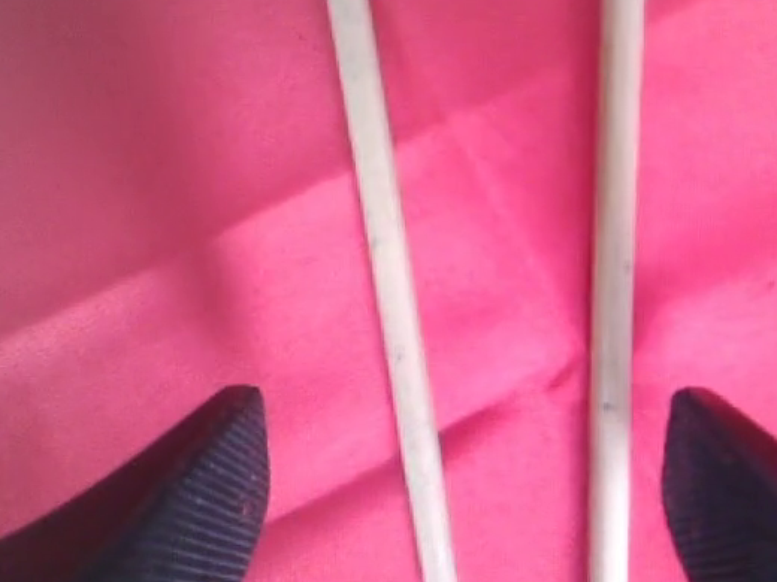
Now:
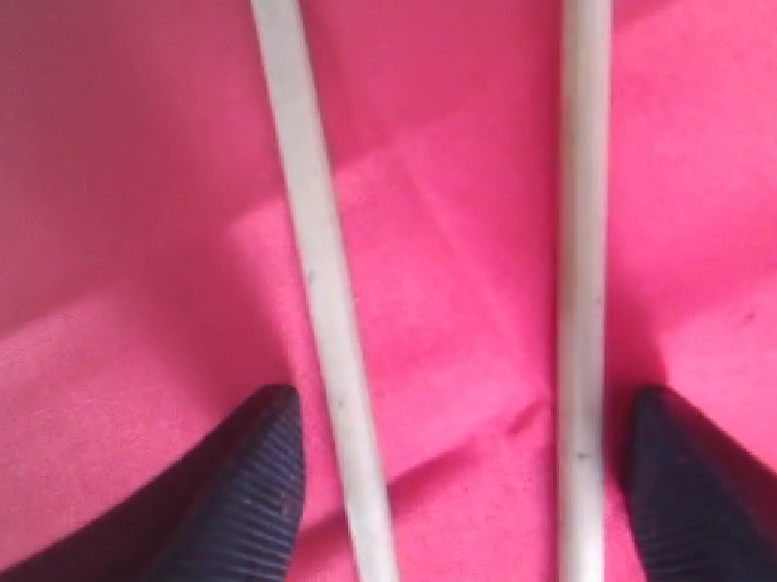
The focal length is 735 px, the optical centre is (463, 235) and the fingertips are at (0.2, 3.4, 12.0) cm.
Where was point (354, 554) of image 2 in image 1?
[408, 493]
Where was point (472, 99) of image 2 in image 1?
[521, 82]
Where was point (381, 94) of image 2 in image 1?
[439, 77]
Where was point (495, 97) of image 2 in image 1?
[541, 81]
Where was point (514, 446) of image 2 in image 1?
[553, 400]
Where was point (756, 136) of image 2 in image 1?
out of view
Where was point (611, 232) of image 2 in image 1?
[641, 206]
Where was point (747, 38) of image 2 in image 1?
[771, 31]
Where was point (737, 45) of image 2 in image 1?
[761, 37]
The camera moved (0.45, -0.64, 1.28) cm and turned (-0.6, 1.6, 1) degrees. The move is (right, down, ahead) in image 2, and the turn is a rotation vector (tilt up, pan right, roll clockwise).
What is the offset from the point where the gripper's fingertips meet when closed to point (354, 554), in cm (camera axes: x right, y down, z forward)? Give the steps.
In image 1: (408, 493)
Lens distortion: small
Corrected for the turn = (408, 493) rotated by (0.6, -1.6, -1) degrees = (392, 486)
Disparity in y = 486 − 554 = -68 px
Pixels from centre = 486 − 235 = 251 px
Depth = (focal length × move down − pixels from centre × move ahead) ÷ disparity = (735 × (-0.64) − 251 × 1.28) ÷ (-68) = (-470.4 − 321.28) ÷ (-68) = -791.68 ÷ (-68) = 11.6 cm
Right of the camera = (x − centre x) × depth ÷ focal length = (354 − 463) × 11.6 ÷ 735 = -1.7 cm
Down from the camera = (y − centre y) × depth ÷ focal length = (554 − 235) × 11.6 ÷ 735 = 5.0 cm
From the fingertips = (right, down, depth) − fingertips = (-1.7, 5.0, 11.6) − (0.2, 3.4, 12.0) = (-1.9, 1.6, -0.4) cm
If I closed now, would that point be between the fingertips? maybe
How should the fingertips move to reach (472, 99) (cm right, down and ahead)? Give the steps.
In image 1: (521, 82)
Lens distortion: small
Corrected for the turn = (521, 82) rotated by (0.6, -1.6, -1) degrees = (498, 73)
Disparity in x = 498 − 472 = 26 px
Pixels from centre = 498 − 463 = 35 px
Depth = (focal length × move right − pixels from centre × move ahead) ÷ disparity = (735 × 0.45 − 35 × 1.28) ÷ 26 = (330.75 − 44.8) ÷ 26 = 285.95 ÷ 26 = 11.0 cm
Right of the camera = (x − centre x) × depth ÷ focal length = (472 − 463) × 11.0 ÷ 735 = 0.1 cm
Down from the camera = (y − centre y) × depth ÷ focal length = (99 − 235) × 11.0 ÷ 735 = -2.0 cm
From the fingertips = (right, down, depth) − fingertips = (0.1, -2.0, 11.0) − (0.2, 3.4, 12.0) = (-0.1, -5.4, -1.0) cm
If I closed now, would that point be between the fingertips? no
